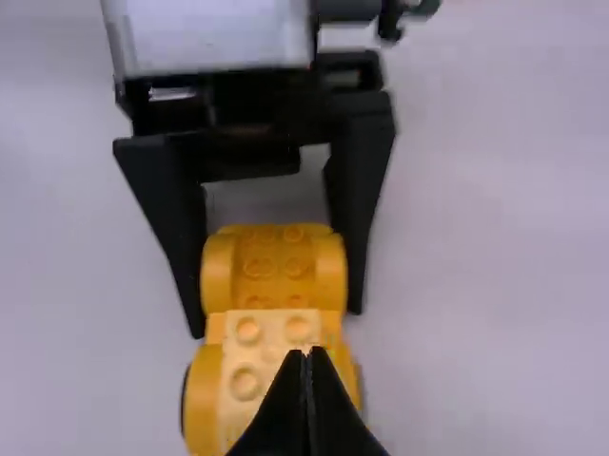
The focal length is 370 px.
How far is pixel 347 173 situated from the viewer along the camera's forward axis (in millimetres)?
140

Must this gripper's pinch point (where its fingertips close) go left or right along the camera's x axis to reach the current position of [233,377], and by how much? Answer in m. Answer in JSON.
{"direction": "left", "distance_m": 0.022}

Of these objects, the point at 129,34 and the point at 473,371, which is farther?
the point at 473,371

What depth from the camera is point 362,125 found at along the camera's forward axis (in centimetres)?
13.5

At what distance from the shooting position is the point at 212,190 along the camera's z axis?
20.5 cm

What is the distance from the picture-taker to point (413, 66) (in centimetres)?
27.7

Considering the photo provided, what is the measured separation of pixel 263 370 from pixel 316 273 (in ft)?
0.146

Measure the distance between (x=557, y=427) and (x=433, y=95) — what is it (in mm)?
206

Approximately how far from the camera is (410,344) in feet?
0.520

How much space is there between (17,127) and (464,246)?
10.74 inches

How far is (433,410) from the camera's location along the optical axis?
0.473ft

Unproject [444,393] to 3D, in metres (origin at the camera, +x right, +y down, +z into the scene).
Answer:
(0.055, 0.064, 0.148)

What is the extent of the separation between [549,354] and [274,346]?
4.79 inches

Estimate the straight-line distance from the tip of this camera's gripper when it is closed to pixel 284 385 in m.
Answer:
0.024

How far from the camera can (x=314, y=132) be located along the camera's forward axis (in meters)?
0.149

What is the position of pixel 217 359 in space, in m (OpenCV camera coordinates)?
(-0.029, 0.042, 0.123)

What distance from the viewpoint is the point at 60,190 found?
20.2 centimetres

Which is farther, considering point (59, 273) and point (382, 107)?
point (59, 273)

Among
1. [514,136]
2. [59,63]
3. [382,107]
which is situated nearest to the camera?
[382,107]

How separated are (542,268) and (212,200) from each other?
0.559 ft

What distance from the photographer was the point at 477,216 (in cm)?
19.8

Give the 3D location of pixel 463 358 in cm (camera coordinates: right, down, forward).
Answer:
(6.6, 5.3, 15.6)

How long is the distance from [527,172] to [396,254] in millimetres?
103

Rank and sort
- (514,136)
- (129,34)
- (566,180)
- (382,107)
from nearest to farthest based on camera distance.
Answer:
(129,34) → (382,107) → (566,180) → (514,136)

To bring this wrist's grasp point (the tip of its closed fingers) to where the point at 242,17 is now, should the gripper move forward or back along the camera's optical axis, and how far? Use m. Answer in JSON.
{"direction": "back", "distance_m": 0.018}

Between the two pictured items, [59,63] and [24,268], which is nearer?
[24,268]

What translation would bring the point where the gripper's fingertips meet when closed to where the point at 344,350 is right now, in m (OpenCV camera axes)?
(0.013, 0.006, 0.035)
